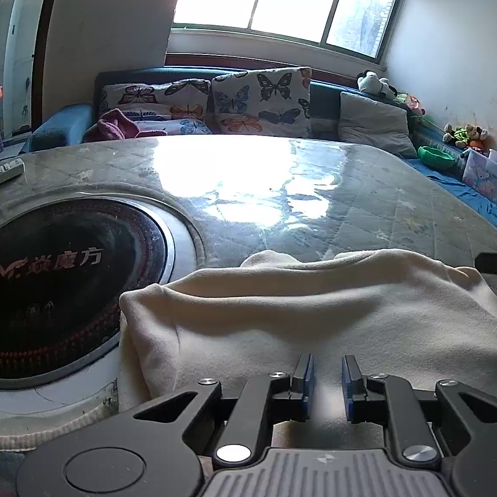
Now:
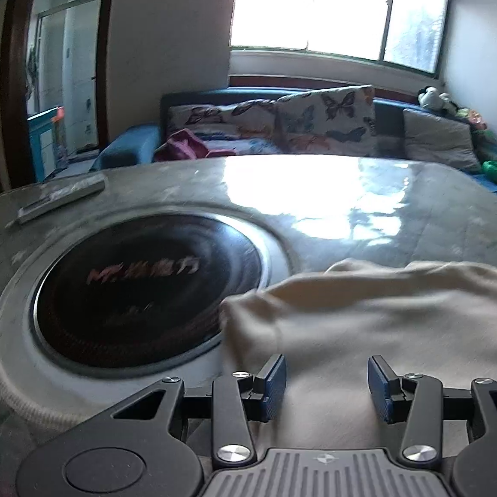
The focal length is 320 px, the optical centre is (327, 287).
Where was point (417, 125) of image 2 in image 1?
[353, 108]
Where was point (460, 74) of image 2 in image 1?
[402, 60]
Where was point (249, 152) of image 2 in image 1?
[179, 133]
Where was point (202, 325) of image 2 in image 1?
[101, 325]
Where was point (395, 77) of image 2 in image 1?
[336, 60]
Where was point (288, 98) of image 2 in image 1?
[223, 77]
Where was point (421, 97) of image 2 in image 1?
[359, 80]
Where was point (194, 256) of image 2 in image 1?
[98, 246]
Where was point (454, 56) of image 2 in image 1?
[399, 42]
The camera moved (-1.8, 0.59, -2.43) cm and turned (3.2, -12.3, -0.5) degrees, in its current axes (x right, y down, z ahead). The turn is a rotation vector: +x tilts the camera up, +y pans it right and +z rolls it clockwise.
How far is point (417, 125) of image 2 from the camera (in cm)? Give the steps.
Match in image 1: (353, 108)
Lens distortion: too large to triangulate
Estimated depth ≈ 193.9 cm
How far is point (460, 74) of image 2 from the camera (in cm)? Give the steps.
Match in image 1: (402, 60)
Lens distortion: too large to triangulate
Estimated depth ≈ 234.9 cm
